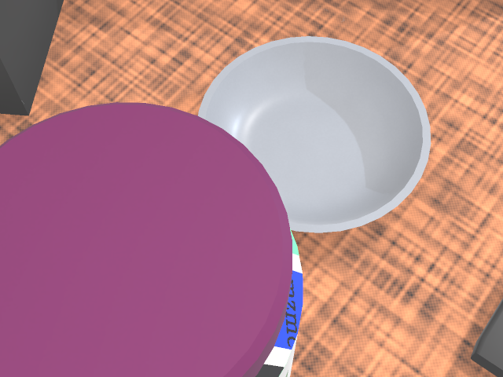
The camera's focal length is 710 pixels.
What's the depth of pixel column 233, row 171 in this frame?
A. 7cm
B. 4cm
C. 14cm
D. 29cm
C
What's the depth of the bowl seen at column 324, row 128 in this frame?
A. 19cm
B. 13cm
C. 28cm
C
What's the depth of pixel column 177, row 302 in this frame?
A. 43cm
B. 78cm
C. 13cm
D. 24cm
C
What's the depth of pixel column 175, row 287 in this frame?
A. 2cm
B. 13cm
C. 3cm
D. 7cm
B
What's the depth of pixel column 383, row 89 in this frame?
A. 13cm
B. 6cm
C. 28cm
C
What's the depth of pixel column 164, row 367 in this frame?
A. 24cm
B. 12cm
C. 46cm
B
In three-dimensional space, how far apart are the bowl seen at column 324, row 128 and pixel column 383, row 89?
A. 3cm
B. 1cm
A
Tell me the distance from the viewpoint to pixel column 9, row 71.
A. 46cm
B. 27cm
B
